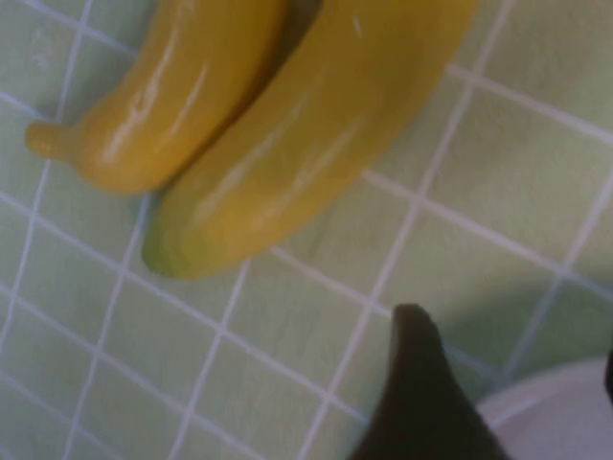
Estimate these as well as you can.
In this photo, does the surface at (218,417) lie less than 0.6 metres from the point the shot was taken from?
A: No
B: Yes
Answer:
B
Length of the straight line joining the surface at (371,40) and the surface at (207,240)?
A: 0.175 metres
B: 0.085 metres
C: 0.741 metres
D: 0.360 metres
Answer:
B
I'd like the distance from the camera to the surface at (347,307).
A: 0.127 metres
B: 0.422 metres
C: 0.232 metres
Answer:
C
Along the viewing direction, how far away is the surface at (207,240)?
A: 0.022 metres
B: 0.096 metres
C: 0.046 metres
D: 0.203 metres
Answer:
D
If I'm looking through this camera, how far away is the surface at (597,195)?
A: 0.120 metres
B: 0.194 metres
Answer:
B
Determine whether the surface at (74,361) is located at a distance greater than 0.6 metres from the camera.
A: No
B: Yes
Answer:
A
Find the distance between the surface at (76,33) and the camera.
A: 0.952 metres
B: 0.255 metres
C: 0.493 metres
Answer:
B
